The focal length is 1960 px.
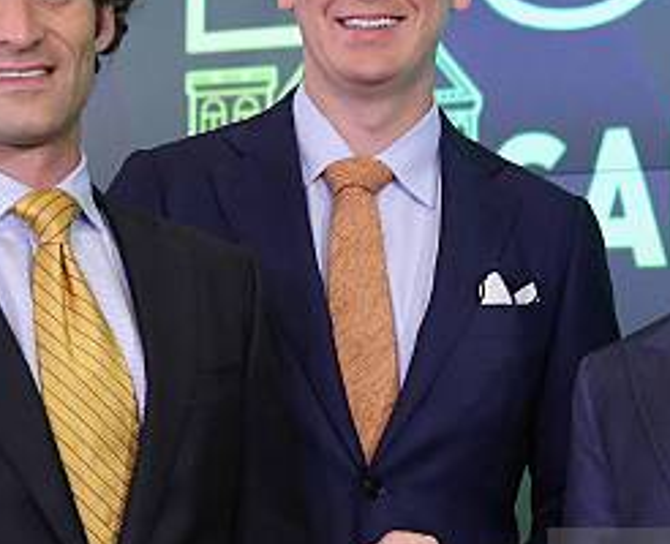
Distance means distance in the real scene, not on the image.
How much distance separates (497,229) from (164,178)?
0.41 m

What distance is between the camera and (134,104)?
15.3ft

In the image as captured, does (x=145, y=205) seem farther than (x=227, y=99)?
No

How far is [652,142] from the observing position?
407 centimetres

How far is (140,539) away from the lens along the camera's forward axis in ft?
5.65

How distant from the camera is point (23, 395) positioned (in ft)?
5.56

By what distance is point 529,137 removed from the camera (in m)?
4.22

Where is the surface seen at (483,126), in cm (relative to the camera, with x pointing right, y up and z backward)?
(32, 32, -427)

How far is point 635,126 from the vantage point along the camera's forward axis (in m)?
4.10

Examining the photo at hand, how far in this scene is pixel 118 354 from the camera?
5.87ft

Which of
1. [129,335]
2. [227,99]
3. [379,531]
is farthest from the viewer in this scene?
[227,99]

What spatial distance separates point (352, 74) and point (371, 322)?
29 cm

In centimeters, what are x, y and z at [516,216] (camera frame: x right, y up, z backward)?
(22, 7, -235)

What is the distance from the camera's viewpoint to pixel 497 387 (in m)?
2.25

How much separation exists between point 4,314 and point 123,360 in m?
0.12

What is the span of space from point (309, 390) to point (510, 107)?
83.1 inches

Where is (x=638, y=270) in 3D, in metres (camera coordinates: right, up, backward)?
(0.63, 0.00, -4.02)

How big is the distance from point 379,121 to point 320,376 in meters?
0.33

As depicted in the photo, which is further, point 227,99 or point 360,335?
point 227,99

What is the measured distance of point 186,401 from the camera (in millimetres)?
1804

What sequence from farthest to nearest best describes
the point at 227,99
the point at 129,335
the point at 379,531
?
1. the point at 227,99
2. the point at 379,531
3. the point at 129,335

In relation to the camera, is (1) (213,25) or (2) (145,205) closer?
(2) (145,205)

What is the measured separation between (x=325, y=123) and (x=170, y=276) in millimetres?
529
